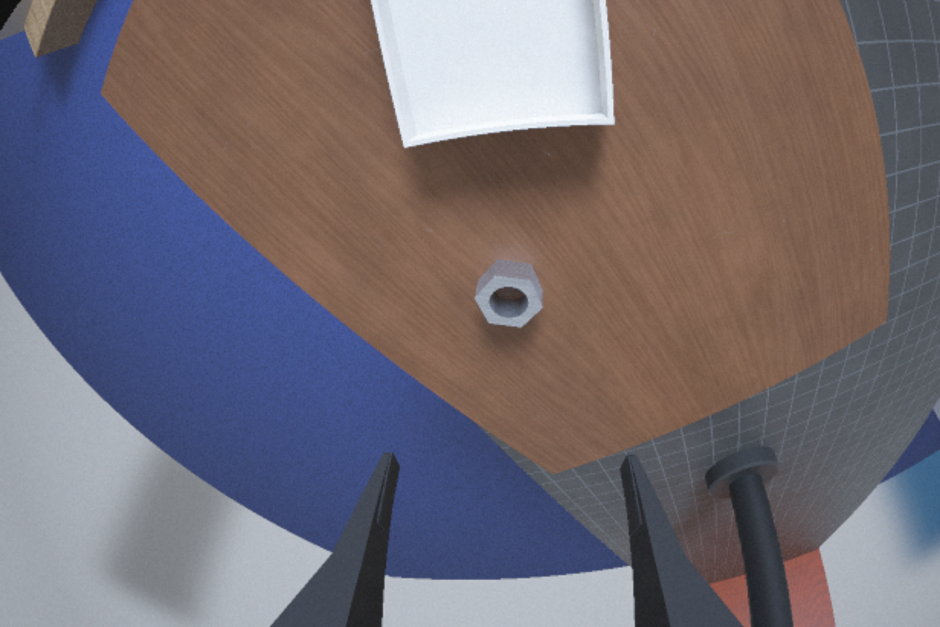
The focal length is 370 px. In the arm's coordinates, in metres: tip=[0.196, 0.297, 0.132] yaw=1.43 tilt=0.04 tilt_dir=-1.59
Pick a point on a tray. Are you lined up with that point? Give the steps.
Tray: at (490, 31)
Going straight down, the gripper lands at: (519, 284)
Gap right in the image ≈ -0.015 m
Gap up in the image ≈ 0.122 m
Image right, in the arm's axes = (cos(yaw), sin(yaw)) = (cos(1.43), sin(1.43)) = (0.140, 0.990)
Image up, in the arm's axes = (-sin(yaw), cos(yaw)) = (-0.990, 0.140)
Move = gap right × image right + gap up × image up = -0.015 × (0.140, 0.990) + 0.122 × (-0.990, 0.140) = (-0.123, 0.002) m
New position = tip + move = (0.196, 0.297) + (-0.123, 0.002) = (0.073, 0.299) m
Distance to move = √((-0.123)² + 0.002²) = 0.123 m
Lined up (within 0.02 m)? 0.123 ≥ 0.02, so no
